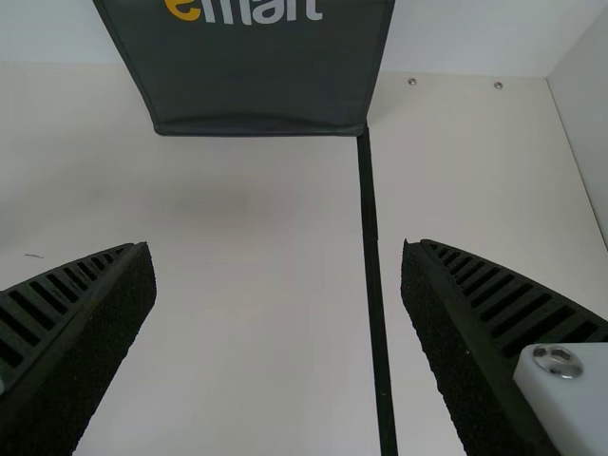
Looking at pixel [587, 224] and pixel [286, 441], the camera sits closer to pixel [286, 441].
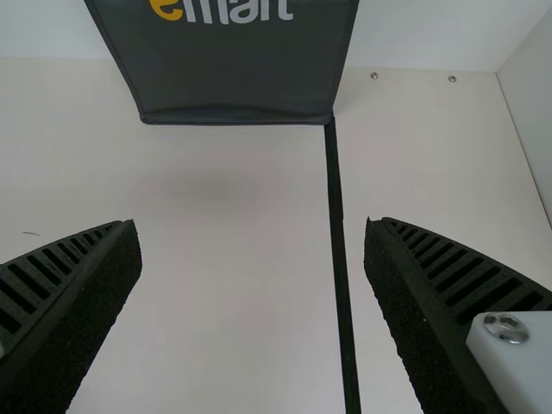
Looking at pixel [80, 192] and pixel [108, 262], the camera sits closer to pixel [108, 262].
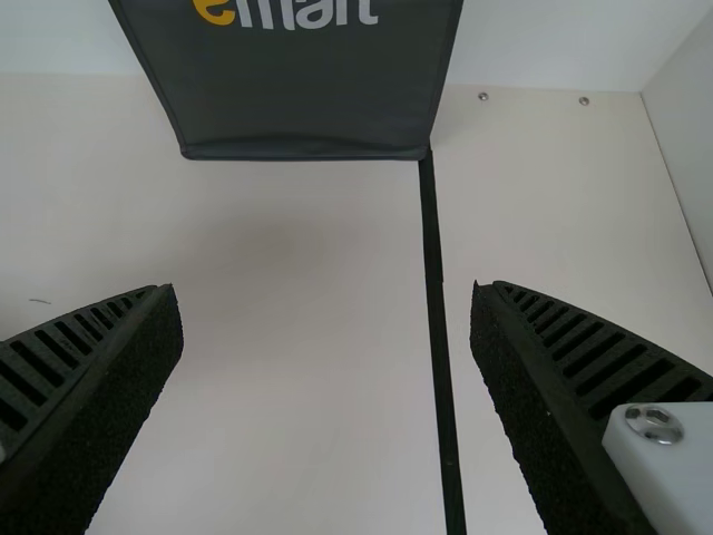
Looking at pixel [187, 468] and pixel [670, 207], the camera sits closer to pixel [187, 468].
